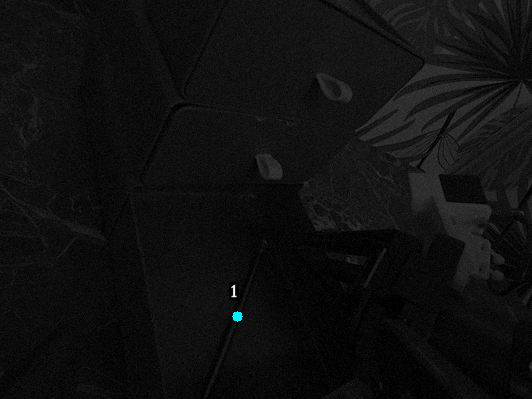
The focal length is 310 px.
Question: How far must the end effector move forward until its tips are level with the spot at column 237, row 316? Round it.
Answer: roughly 12 centimetres

